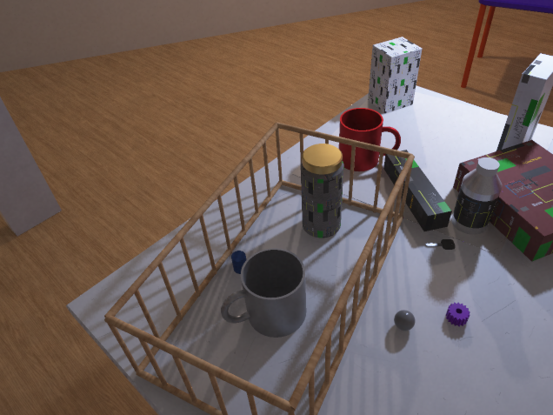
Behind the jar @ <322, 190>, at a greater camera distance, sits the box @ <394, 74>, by 27.7 centimetres.
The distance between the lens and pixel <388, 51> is 94.4 centimetres.
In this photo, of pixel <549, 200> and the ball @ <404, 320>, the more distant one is pixel <549, 200>.
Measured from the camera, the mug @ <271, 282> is 67.9 centimetres away.
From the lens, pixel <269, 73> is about 268.7 centimetres away.
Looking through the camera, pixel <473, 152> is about 89.9 centimetres away.
